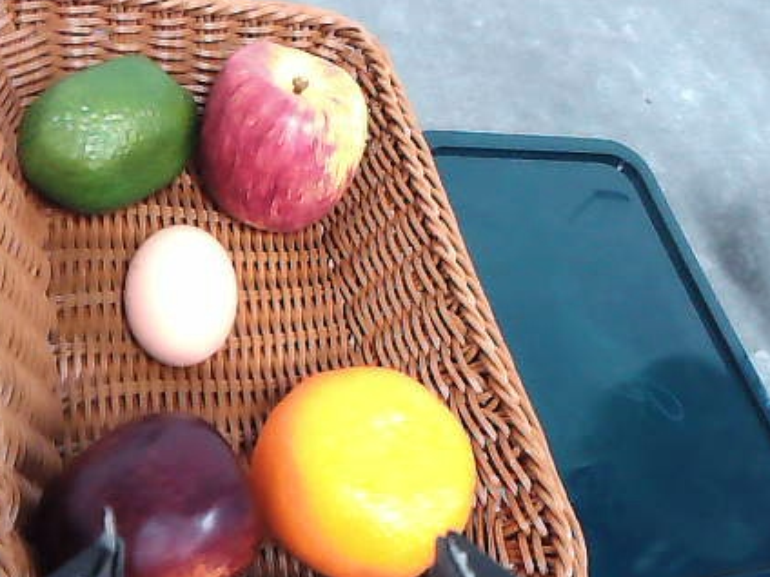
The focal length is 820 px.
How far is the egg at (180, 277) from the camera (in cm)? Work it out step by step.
Physical span ≈ 5.5 cm
Edge pixels: (180, 225), (180, 365)
Span in pixels = 365 − 225 = 140 px
Depth = focal length × physical span / span in pixels = 820 × 5.5 / 140 = 32.2 cm
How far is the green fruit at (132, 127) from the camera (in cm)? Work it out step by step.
Physical span ≈ 7.6 cm
Edge pixels: (22, 168), (194, 104)
Span in pixels = √((194 − 22)² + (168 − 104)²) = 184 px
Depth = focal length × physical span / span in pixels = 820 × 7.6 / 184 = 33.9 cm
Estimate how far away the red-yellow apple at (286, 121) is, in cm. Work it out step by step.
Physical span ≈ 7.5 cm
Edge pixels: (246, 222), (313, 56)
Span in pixels = √((313 − 246)² + (222 − 56)²) = 179 px
Depth = focal length × physical span / span in pixels = 820 × 7.5 / 179 = 34.4 cm
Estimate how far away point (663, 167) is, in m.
0.518
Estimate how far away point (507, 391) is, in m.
0.309
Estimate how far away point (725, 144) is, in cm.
55.1
